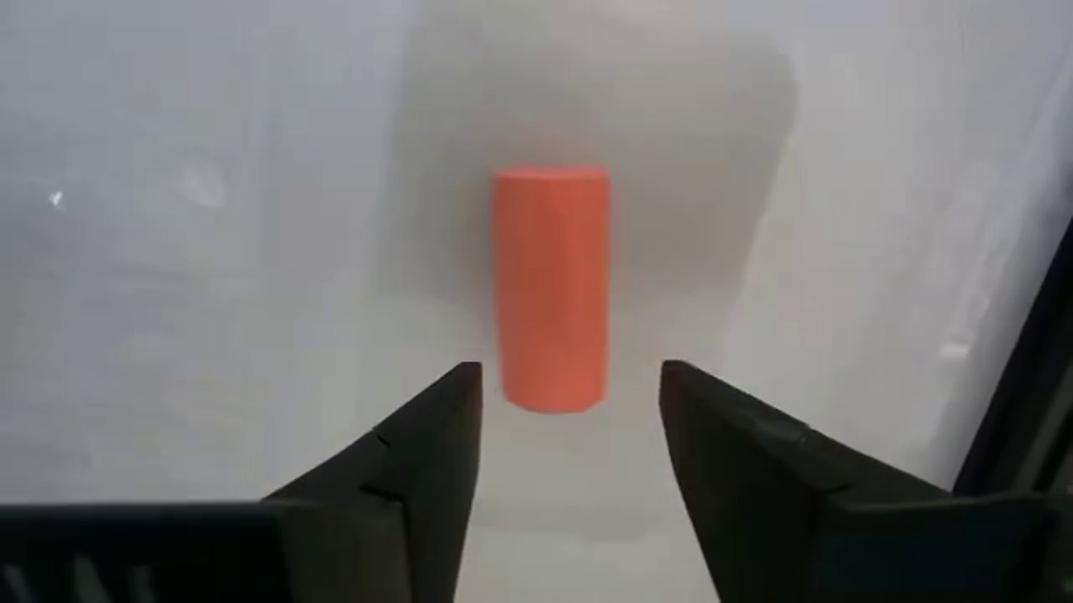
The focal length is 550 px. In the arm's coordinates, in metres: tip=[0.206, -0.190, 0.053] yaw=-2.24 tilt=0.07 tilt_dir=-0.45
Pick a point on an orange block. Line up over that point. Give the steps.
Orange block: at (549, 287)
Going straight down, the gripper lands at: (579, 353)
Offset right in the picture ≈ -0.007 m
Offset up in the picture ≈ 0.016 m
Picture right, in the arm's axes = (cos(yaw), sin(yaw)) = (cos(-2.24), sin(-2.24)) = (-0.620, -0.784)
Picture up, in the arm's axes = (-sin(yaw), cos(yaw)) = (0.784, -0.620)
Move = offset right × picture right + offset up × picture up = -0.007 × (-0.620, -0.784) + 0.016 × (0.784, -0.620) = (0.017, -0.004) m
New position = tip + move = (0.206, -0.190) + (0.017, -0.004) = (0.223, -0.194) m
Length of the move = √(0.017² + (-0.004)²) = 0.017 m
Lined up before moving (within 0.02 m)? 0.017 < 0.02, so yes
